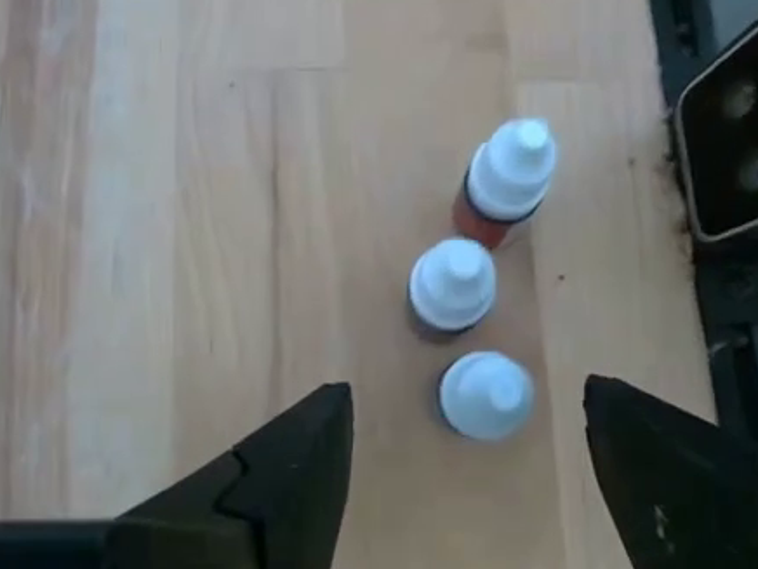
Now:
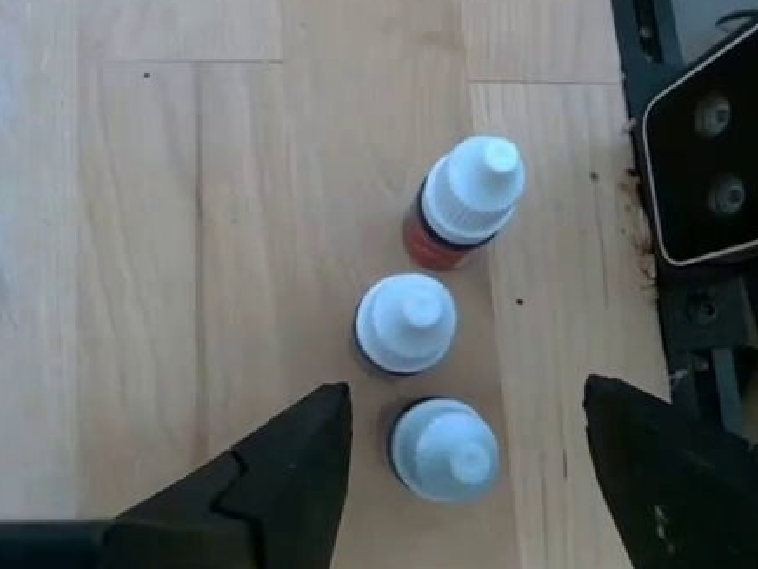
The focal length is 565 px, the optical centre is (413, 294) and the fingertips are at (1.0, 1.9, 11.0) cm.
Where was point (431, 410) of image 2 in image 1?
[472, 355]
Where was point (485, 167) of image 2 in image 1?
[520, 145]
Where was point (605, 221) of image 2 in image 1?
[643, 204]
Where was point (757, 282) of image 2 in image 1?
out of view
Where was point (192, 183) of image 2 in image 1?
[269, 174]
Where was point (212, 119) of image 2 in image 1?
[286, 120]
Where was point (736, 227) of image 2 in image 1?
out of view
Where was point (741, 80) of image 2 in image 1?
out of view
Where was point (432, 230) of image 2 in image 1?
[476, 208]
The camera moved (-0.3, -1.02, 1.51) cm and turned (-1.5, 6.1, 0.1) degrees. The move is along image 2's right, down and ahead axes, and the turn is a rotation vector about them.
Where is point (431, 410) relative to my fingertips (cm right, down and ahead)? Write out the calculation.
Same point in image 1: (472, 355)
Lens distortion: small
With the camera's turn undone = (472, 355) rotated by (1.5, -6.1, -0.1) degrees = (412, 340)
Shift in y = 340 - 410 = -70 px
Pixels from centre = 340 - 294 = 46 px
Depth = (focal length * move down - pixels from centre * move ahead) / shift = (565 * (-1.02) - 46 * 1.51) / (-70) = (-576.3 - 69.46) / (-70) = -645.76 / (-70) = 9.2 cm
Right of the camera = (x - centre x) * depth / focal length = (431 - 413) * 9.2 / 565 = 0.3 cm
Down from the camera = (y - centre y) * depth / focal length = (410 - 294) * 9.2 / 565 = 1.9 cm
Offset = (right, down, depth) - fingertips = (0.3, 1.9, 9.2) - (1.0, 1.9, 11.0) = (-0.7, 0.0, -1.8) cm
Would closing now pinch that exact spot? yes
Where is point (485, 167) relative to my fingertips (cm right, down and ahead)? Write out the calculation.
Same point in image 1: (520, 145)
Lens distortion: small
With the camera's turn undone = (520, 145) rotated by (1.5, -6.1, -0.1) degrees = (459, 131)
Shift in y = 131 - 167 = -36 px
Pixels from centre = 131 - 294 = -163 px
Depth = (focal length * move down - pixels from centre * move ahead) / shift = (565 * (-1.02) - (-163) * 1.51) / (-36) = (-576.3 - (-246.13)) / (-36) = -330.17 / (-36) = 9.2 cm
Right of the camera = (x - centre x) * depth / focal length = (485 - 413) * 9.2 / 565 = 1.2 cm
Down from the camera = (y - centre y) * depth / focal length = (167 - 294) * 9.2 / 565 = -2.1 cm
Offset = (right, down, depth) - fingertips = (1.2, -2.1, 9.2) - (1.0, 1.9, 11.0) = (0.2, -4.0, -1.8) cm
Would closing now pinch that exact spot? no
